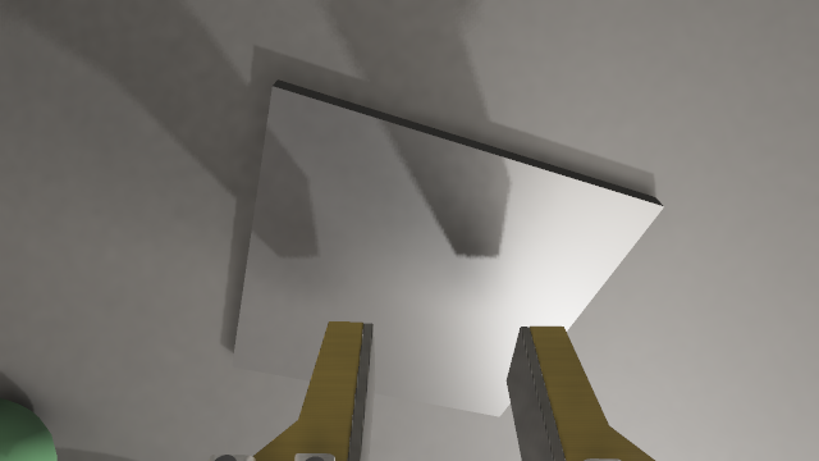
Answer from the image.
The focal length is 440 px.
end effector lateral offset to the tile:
0.7 centimeters left.
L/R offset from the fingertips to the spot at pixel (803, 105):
7.9 centimeters right.
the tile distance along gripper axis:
1.9 centimeters.
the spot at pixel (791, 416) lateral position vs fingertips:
13.9 centimeters right.
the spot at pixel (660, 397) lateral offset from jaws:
8.4 centimeters right.
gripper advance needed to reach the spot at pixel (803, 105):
2.6 centimeters.
